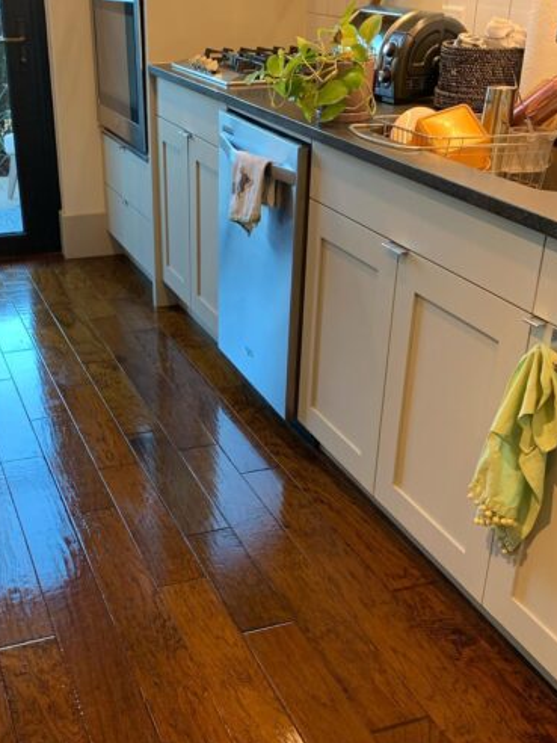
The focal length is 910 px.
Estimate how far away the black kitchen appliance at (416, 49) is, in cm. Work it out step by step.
Opposite edges: (355, 25), (463, 25)
Real size ≈ 30.0 cm
Apparent size = 463 - 355 = 108 px
Distance = focal length · real size / apparent size = 910 · 30.0 / 108 = 252.8 cm
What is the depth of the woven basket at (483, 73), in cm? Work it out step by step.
Opposite edges: (437, 72), (519, 83)
Real size ≈ 20.6 cm
Apparent size = √((519 - 437)² + (83 - 72)²) = 83 px
Distance = focal length · real size / apparent size = 910 · 20.6 / 83 = 225.9 cm
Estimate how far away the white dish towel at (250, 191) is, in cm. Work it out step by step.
Opposite edges: (254, 154), (249, 232)
Real size ≈ 21.8 cm
Apparent size = √((254 - 249)² + (232 - 154)²) = 78 px
Distance = focal length · real size / apparent size = 910 · 21.8 / 78 = 254.3 cm
